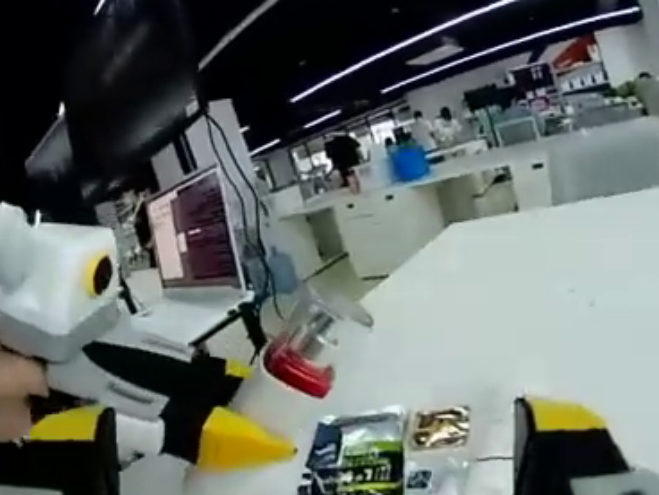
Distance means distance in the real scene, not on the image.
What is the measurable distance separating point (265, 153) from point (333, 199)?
2438 millimetres

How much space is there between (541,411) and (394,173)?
9.863ft

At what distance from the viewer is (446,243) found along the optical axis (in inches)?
40.31

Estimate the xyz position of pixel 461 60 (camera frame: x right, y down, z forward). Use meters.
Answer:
(1.985, -2.768, 4.871)

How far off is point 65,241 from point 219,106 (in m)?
4.98

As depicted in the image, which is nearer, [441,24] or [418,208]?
[418,208]

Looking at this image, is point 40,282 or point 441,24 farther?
point 441,24

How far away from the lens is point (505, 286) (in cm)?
63.4

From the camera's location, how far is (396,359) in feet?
1.77

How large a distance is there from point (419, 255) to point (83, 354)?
0.92 metres

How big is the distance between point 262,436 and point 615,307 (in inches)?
19.71

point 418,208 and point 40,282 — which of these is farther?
point 418,208

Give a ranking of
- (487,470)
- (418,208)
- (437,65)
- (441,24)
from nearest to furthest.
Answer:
(487,470)
(418,208)
(441,24)
(437,65)

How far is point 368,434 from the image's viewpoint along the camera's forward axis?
0.39 meters

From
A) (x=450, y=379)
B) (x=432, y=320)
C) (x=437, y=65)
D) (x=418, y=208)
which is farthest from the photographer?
(x=437, y=65)

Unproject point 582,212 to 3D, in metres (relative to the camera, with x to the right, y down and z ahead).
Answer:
(0.661, -0.087, 0.818)

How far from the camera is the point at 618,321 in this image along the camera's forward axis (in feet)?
1.25

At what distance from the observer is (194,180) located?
2.217 ft

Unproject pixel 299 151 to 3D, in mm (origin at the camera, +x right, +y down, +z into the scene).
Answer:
(-414, -1360, 5215)

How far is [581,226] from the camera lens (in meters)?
0.74

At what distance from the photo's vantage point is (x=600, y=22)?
141.08 inches

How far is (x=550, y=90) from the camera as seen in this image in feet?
12.77

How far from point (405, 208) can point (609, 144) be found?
1.86 metres
